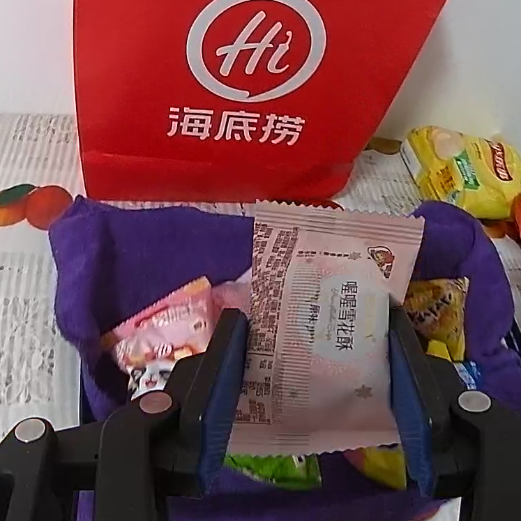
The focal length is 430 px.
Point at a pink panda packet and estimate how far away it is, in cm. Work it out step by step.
Pixel: (329, 273)
Edges: (250, 327), (387, 341)
Apparent size = sqrt((387 - 250)^2 + (341 - 327)^2) = 138 px
Real size: about 3.7 cm
Distance from the camera = focal length * real size / apparent size = 430 * 3.7 / 138 = 11.5 cm
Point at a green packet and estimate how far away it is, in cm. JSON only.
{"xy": [287, 471], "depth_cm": 21.2}
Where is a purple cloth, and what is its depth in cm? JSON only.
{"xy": [120, 261], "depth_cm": 27.0}
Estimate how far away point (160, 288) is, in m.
0.281
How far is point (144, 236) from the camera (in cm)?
28.1
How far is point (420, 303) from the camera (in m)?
0.299
